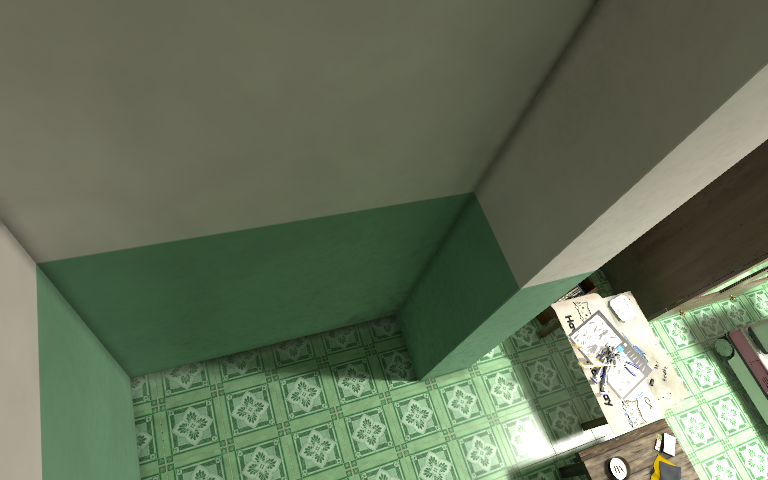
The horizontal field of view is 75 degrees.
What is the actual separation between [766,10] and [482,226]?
1002mm

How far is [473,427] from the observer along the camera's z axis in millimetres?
2486

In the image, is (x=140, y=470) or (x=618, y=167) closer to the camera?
(x=618, y=167)

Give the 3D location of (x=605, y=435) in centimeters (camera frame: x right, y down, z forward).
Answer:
(114.8, 101.3, 261.5)

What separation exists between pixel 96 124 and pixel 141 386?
164.8 centimetres

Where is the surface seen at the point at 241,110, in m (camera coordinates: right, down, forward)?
(-0.296, -0.269, 1.049)

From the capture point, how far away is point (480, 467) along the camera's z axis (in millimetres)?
2399

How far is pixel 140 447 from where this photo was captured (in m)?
2.14

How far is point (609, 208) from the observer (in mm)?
1177

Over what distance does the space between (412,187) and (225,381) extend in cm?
139.9

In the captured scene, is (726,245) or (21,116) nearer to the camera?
(21,116)

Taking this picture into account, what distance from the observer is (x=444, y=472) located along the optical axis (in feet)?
7.72

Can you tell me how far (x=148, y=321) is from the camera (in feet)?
5.90

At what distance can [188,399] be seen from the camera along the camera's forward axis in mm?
2268

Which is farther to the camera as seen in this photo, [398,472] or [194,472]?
[398,472]

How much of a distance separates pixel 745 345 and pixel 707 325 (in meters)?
0.28

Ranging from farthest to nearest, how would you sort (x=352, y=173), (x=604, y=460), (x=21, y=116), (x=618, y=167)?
(x=604, y=460), (x=352, y=173), (x=618, y=167), (x=21, y=116)

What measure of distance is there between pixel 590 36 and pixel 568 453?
2.12 meters

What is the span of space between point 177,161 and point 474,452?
1.98m

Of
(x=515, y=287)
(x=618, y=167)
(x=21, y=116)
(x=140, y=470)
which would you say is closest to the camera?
(x=21, y=116)

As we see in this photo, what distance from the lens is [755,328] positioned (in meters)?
2.79

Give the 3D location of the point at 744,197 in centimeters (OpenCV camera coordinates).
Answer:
(161.0, -19.0, 225.4)

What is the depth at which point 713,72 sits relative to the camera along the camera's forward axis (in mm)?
893
